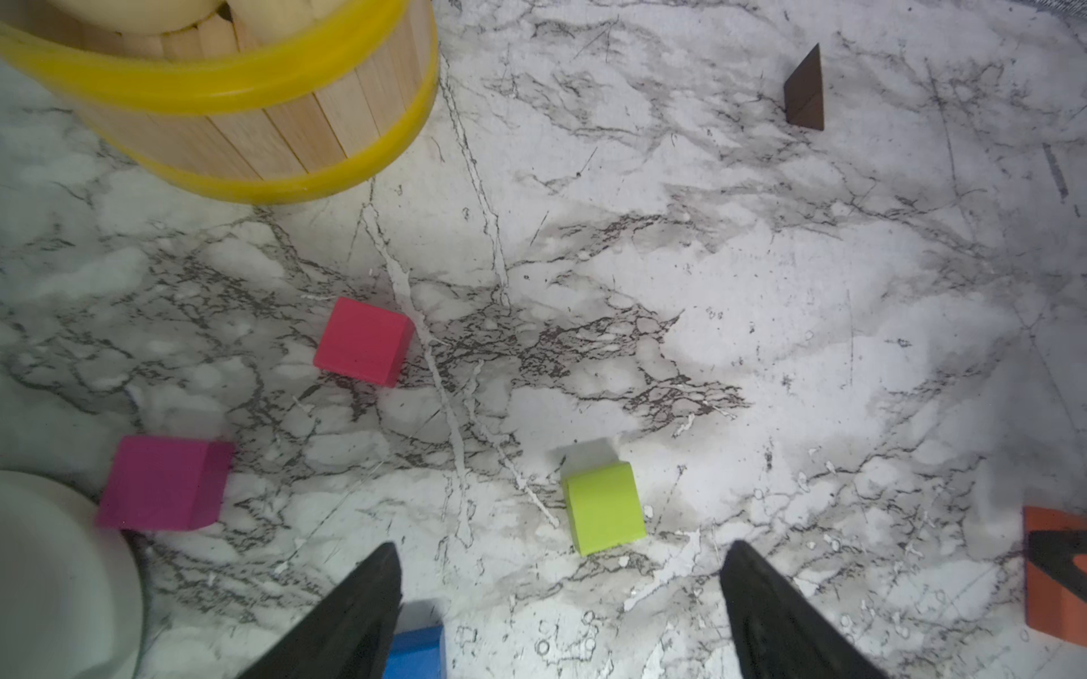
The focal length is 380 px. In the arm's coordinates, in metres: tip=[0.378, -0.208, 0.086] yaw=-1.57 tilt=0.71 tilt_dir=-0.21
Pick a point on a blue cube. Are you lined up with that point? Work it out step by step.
Blue cube: at (416, 654)
Going straight down, the gripper lands at: (522, 511)
Gap right in the image ≈ -0.040 m
Gap up in the image ≈ -0.044 m
Image right, in the arm's axes = (cos(yaw), sin(yaw)) = (cos(-1.57), sin(-1.57)) = (0.001, -1.000)
Image up, in the arm's axes = (-sin(yaw), cos(yaw)) = (1.000, 0.001)
Move = gap right * image right + gap up * image up = -0.040 * (0.001, -1.000) + (-0.044) * (1.000, 0.001) = (-0.044, 0.040) m
New position = tip + move = (0.378, -0.208) + (-0.044, 0.040) = (0.334, -0.168) m
Distance to move = sqrt((-0.044)^2 + 0.040^2) = 0.059 m
Lined up (within 0.02 m)? 0.059 >= 0.02, so no
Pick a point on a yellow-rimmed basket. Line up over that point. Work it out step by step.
Yellow-rimmed basket: at (277, 123)
Going straight down, the gripper lands at: (522, 511)
Gap right in the image ≈ -0.100 m
Gap up in the image ≈ 0.138 m
Image right, in the arm's axes = (cos(yaw), sin(yaw)) = (cos(-1.57), sin(-1.57)) = (0.001, -1.000)
Image up, in the arm's axes = (-sin(yaw), cos(yaw)) = (1.000, 0.001)
Move = gap right * image right + gap up * image up = -0.100 * (0.001, -1.000) + 0.138 * (1.000, 0.001) = (0.138, 0.100) m
New position = tip + move = (0.378, -0.208) + (0.138, 0.100) = (0.516, -0.108) m
Distance to move = sqrt(0.138^2 + 0.100^2) = 0.170 m
Lined up already (within 0.02 m)? 0.170 >= 0.02, so no
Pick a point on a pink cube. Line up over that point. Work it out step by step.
Pink cube: at (167, 475)
Going straight down, the gripper lands at: (522, 511)
Gap right in the image ≈ -0.132 m
Gap up in the image ≈ 0.018 m
Image right, in the arm's axes = (cos(yaw), sin(yaw)) = (cos(-1.57), sin(-1.57)) = (0.001, -1.000)
Image up, in the arm's axes = (-sin(yaw), cos(yaw)) = (1.000, 0.001)
Move = gap right * image right + gap up * image up = -0.132 * (0.001, -1.000) + 0.018 * (1.000, 0.001) = (0.018, 0.132) m
New position = tip + move = (0.378, -0.208) + (0.018, 0.132) = (0.396, -0.076) m
Distance to move = sqrt(0.018^2 + 0.132^2) = 0.133 m
Lined up already (within 0.02 m)? 0.133 >= 0.02, so no
